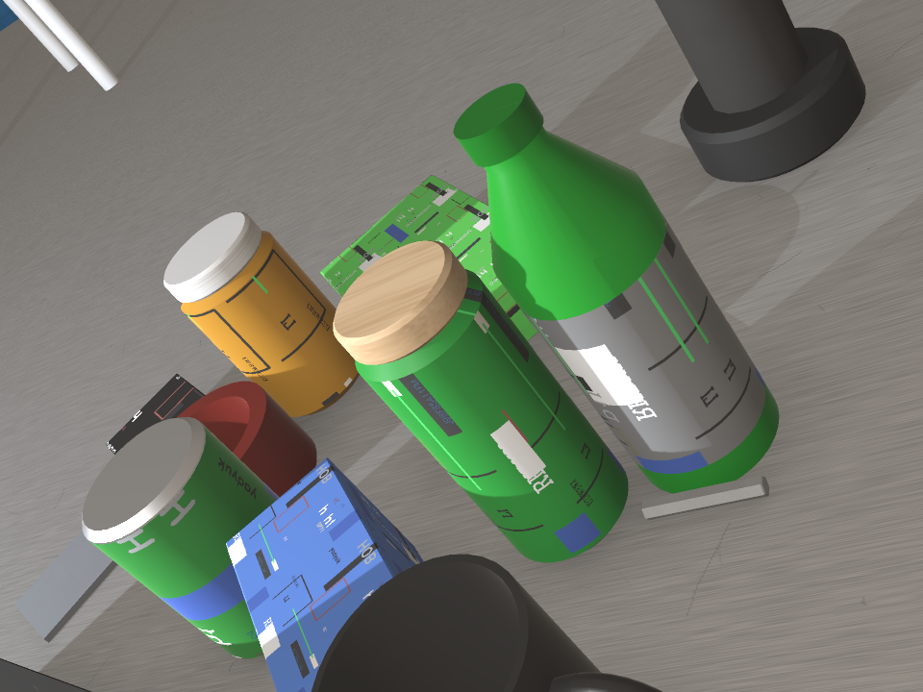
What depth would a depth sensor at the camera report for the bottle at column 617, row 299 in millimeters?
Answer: About 403 mm.
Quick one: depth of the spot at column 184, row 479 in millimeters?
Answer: About 497 mm.
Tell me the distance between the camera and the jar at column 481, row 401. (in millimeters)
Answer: About 422 mm.
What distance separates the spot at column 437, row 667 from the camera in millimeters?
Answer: About 392 mm.
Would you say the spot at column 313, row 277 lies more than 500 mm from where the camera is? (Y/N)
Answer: Y.
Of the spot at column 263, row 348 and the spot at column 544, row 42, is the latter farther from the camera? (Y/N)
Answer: Y.
